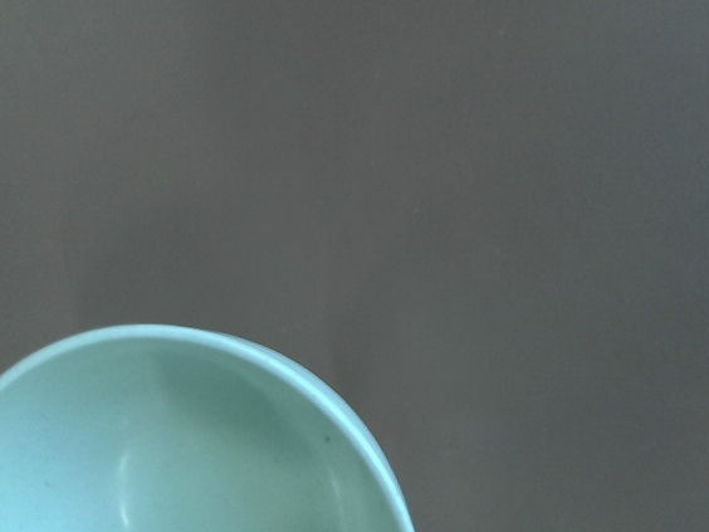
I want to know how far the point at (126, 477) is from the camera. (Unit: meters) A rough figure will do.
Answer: Looks like 0.19 meters.
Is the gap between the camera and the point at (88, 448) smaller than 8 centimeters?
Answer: No
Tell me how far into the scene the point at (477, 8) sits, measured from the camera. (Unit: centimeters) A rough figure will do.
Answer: The camera is 20 centimeters from the point at (477, 8).
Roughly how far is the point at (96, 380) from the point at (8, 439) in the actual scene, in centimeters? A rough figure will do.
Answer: I get 3 centimeters.
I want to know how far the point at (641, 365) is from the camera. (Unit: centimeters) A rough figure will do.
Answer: Depth: 19 centimeters.
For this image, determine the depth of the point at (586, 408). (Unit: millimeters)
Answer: Roughly 198 millimeters.
